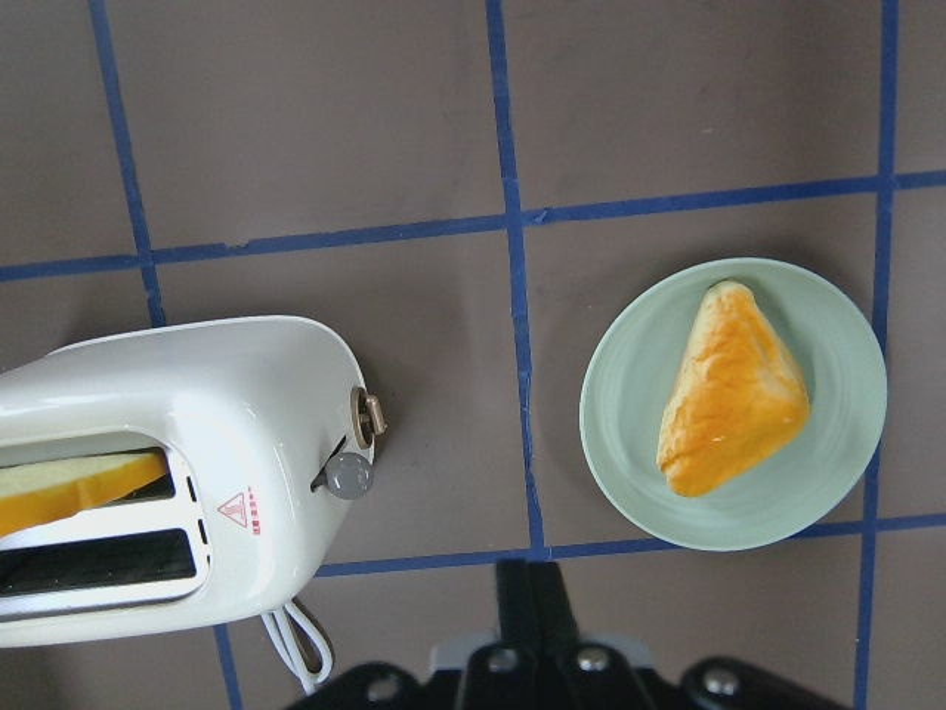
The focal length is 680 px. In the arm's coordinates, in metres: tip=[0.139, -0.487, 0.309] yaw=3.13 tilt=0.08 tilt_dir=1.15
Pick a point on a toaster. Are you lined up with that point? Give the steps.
Toaster: pixel (244, 403)
Spot straight below the gripper: (509, 365)
Error right in the image ≈ -0.125 m
Error up in the image ≈ 0.012 m, after correcting for the viewing angle (in raw pixels, the point is below the landing spot)
Image right, in the arm's axes = (cos(yaw), sin(yaw)) = (cos(3.13), sin(3.13)) = (-1.000, 0.012)
Image up, in the arm's axes = (-sin(yaw), cos(yaw)) = (-0.012, -1.000)
Move = error right · image right + error up · image up = -0.125 · (-1.000, 0.012) + 0.012 · (-0.012, -1.000) = (0.125, -0.013) m
New position = tip + move = (0.139, -0.487) + (0.125, -0.013) = (0.264, -0.500) m
Length of the move = √(0.125² + (-0.013)²) = 0.126 m
Lined up (within 0.02 m)? 0.126 ≥ 0.02, so no
